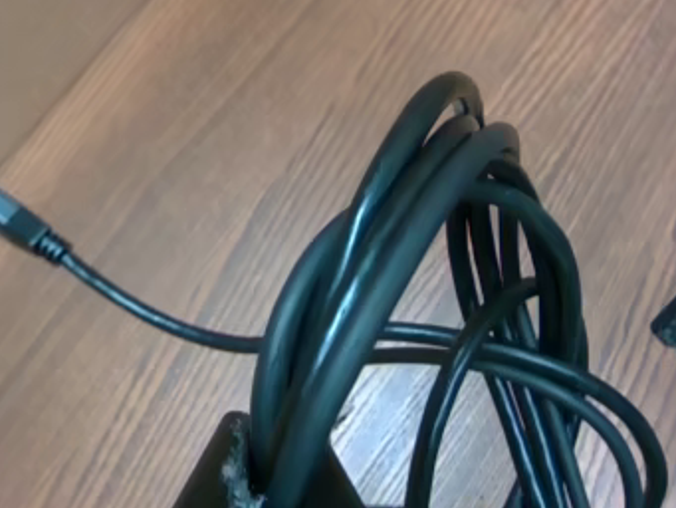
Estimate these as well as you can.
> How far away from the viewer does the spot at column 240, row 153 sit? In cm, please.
56.9 cm.
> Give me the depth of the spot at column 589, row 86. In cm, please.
54.2 cm.
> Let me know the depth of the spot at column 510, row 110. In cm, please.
54.4 cm.
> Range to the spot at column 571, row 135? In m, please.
0.527 m.
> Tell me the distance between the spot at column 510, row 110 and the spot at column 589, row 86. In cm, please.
6.7 cm.
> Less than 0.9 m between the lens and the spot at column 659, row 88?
Yes.
